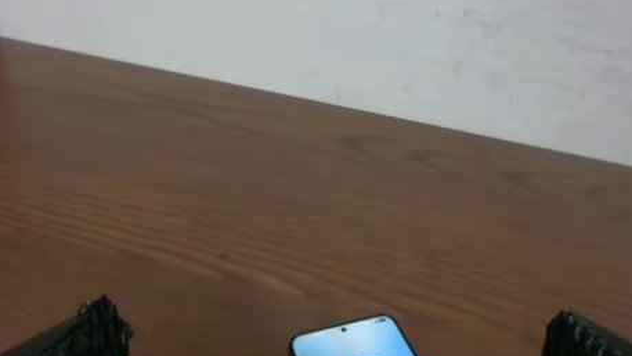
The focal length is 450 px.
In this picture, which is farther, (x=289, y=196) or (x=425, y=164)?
(x=425, y=164)

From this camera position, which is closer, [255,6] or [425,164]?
[425,164]

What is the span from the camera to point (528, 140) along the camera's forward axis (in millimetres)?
598

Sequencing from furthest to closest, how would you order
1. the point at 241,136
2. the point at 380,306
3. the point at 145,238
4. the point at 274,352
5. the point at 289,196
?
1. the point at 241,136
2. the point at 289,196
3. the point at 145,238
4. the point at 380,306
5. the point at 274,352

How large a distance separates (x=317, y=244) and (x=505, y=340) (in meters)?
0.156

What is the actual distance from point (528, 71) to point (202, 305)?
477 millimetres

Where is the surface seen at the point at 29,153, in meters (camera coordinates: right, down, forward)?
(-0.261, -0.023, 0.419)

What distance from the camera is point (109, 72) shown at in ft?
1.953

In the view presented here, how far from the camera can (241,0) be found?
561 mm

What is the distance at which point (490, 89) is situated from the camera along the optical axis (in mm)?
570

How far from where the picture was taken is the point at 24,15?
2.021 ft

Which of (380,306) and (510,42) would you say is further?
(510,42)

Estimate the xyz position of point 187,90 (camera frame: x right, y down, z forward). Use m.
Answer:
(-0.165, -0.112, 0.586)

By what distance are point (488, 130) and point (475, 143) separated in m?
0.038

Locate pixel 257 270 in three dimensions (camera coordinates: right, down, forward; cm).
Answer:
(-4.3, 6.8, 33.5)

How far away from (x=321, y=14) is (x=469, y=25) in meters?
0.181

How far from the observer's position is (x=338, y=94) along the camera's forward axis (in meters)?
0.605

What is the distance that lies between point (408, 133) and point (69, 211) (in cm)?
38.8

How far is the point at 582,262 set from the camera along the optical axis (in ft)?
1.303

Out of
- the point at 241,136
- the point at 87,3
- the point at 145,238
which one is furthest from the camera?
the point at 87,3

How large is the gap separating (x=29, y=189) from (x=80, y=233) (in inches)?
2.94

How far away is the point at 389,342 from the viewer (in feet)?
0.931

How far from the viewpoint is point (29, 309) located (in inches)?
11.04
